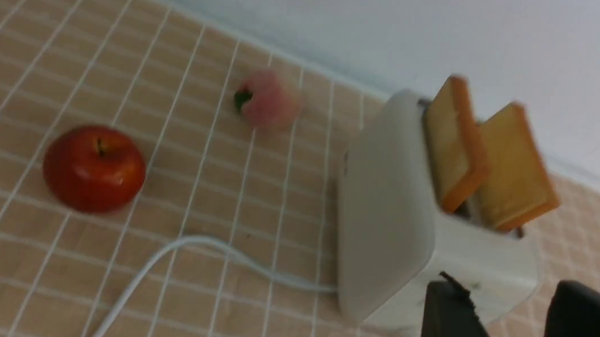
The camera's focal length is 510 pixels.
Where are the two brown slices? In the top of the white toaster.
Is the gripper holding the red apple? No, it isn't.
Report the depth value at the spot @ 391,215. The camera is 43.4 centimeters from the spot @ 391,215.
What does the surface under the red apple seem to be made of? It seems to be made of tiles with pale grout lines.
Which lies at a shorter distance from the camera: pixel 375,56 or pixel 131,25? Pixel 131,25, I think.
